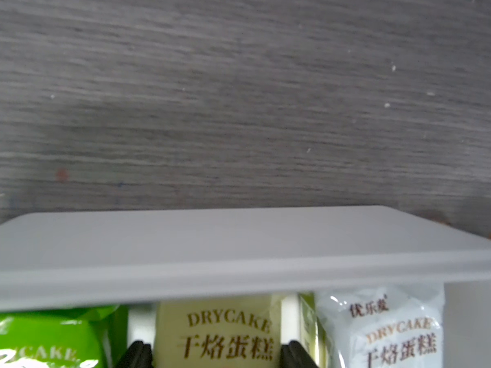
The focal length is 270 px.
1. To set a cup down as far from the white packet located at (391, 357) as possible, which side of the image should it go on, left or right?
left
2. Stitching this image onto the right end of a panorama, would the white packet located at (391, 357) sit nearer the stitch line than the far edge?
no
